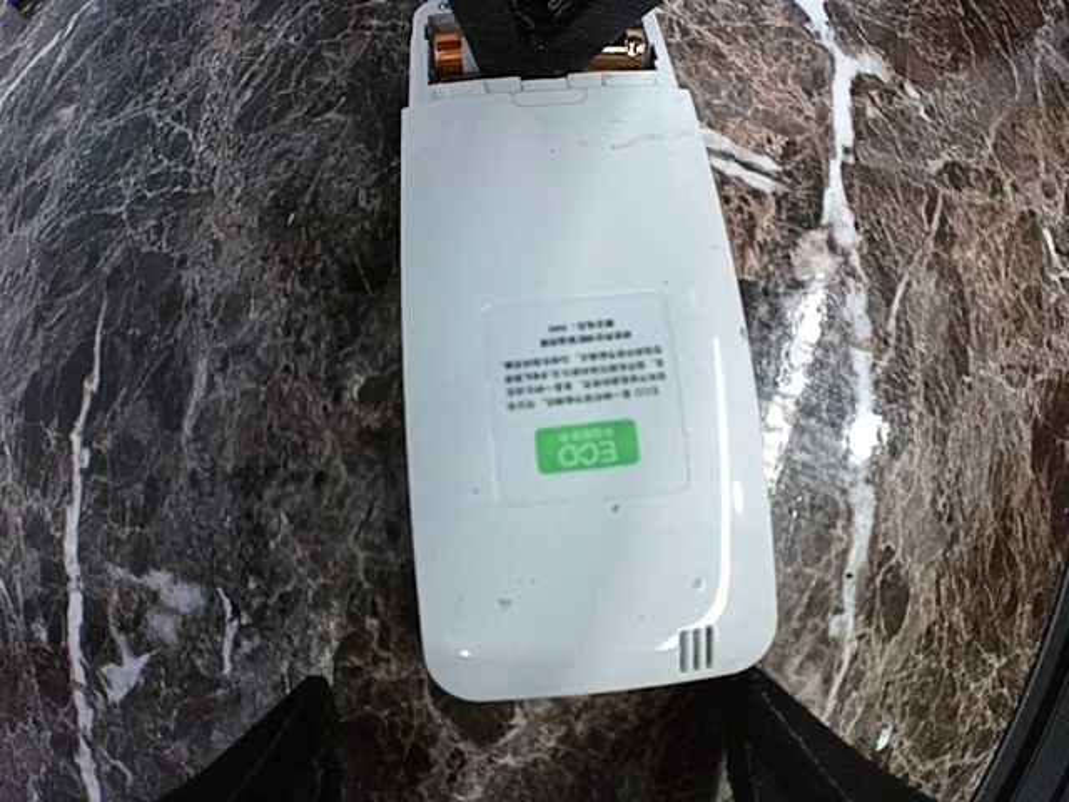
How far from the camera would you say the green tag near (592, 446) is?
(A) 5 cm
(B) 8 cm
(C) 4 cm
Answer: (B)
